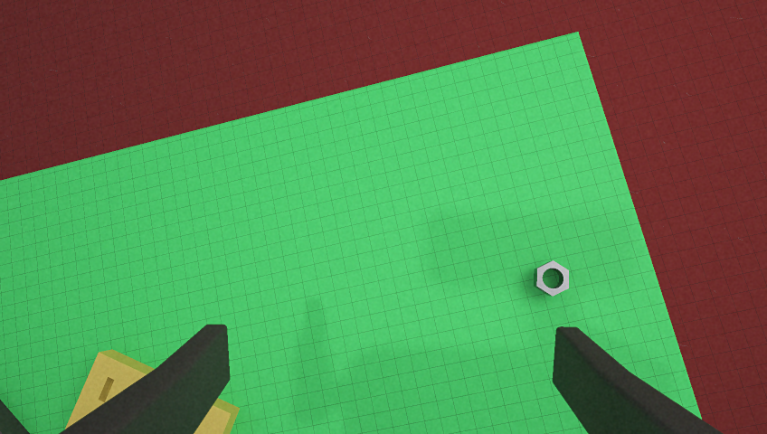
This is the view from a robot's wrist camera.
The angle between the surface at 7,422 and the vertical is 0 deg.
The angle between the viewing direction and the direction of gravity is 11 deg.
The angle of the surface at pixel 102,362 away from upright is 90 deg.
